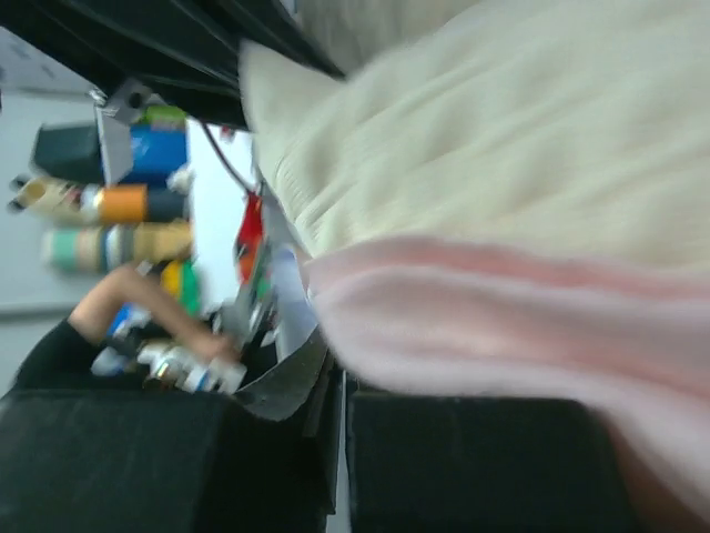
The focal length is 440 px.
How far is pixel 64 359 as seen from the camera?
1.029m

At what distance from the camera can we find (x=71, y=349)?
1045 mm

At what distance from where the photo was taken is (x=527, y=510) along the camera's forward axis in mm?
29

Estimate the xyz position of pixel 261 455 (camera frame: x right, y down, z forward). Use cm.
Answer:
(-1.1, 2.0, 4.5)

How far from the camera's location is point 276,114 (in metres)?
0.109

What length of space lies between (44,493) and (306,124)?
0.092 m

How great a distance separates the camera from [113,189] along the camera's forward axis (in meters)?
2.674

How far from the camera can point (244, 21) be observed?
106 mm

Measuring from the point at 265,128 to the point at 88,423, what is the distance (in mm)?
90

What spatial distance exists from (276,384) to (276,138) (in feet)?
0.196

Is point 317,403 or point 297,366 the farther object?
point 297,366

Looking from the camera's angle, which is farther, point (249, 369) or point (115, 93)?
point (249, 369)

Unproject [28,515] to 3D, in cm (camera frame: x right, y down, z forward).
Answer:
(-2.2, 1.7, 2.9)

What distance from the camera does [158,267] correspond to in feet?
8.382

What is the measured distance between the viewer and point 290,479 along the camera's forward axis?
57 mm

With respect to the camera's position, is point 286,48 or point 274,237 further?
point 274,237

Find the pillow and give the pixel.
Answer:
(499, 122)

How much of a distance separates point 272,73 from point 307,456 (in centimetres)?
9.2
